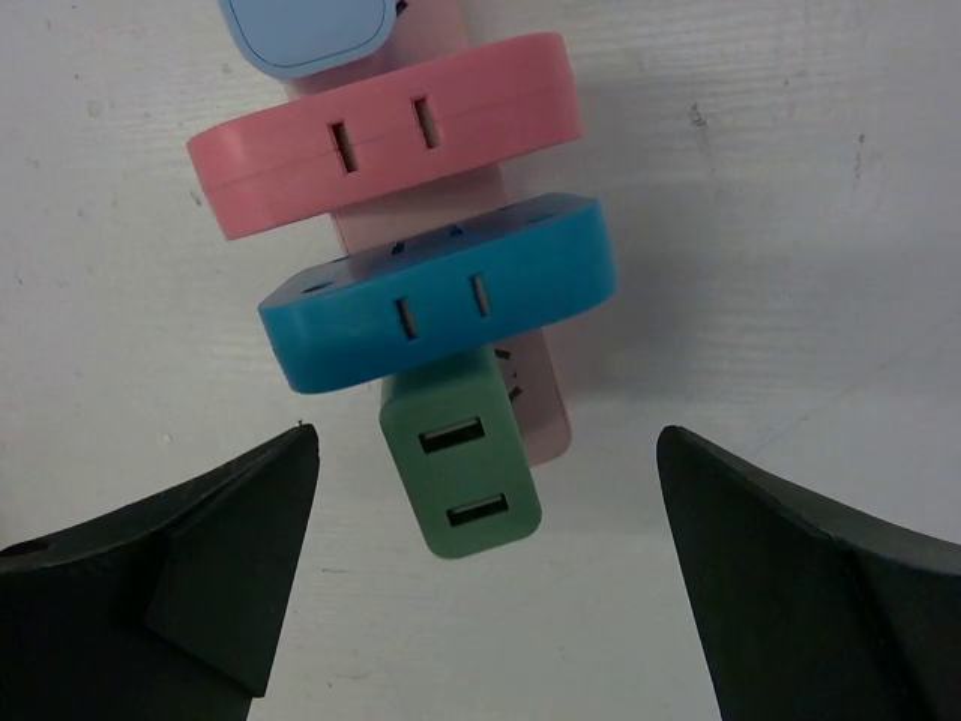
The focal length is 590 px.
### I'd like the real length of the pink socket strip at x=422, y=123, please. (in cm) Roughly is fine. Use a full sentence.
The physical length of the pink socket strip at x=422, y=123 comes to roughly 6 centimeters.

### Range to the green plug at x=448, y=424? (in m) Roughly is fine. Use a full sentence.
In camera coordinates, the green plug at x=448, y=424 has a depth of 0.12 meters.

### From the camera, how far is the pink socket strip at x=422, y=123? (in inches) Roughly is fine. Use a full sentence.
The pink socket strip at x=422, y=123 sits 4 inches from the camera.

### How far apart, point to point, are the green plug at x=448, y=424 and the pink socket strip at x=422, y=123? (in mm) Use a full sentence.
A straight line from the green plug at x=448, y=424 to the pink socket strip at x=422, y=123 would be 55 millimeters long.

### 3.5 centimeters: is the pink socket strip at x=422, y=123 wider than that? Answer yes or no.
No

